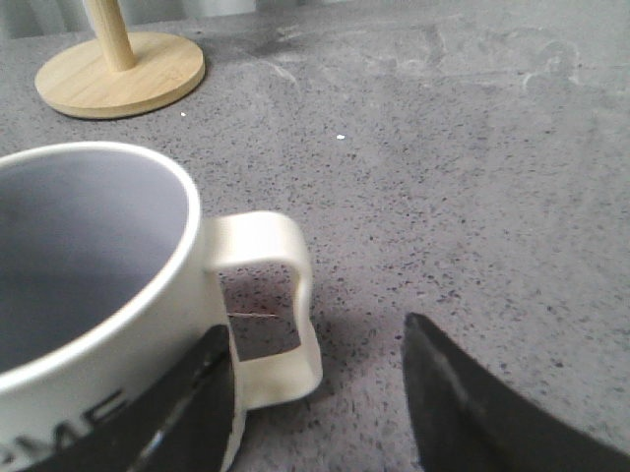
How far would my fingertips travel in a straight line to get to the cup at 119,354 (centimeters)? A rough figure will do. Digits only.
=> 5
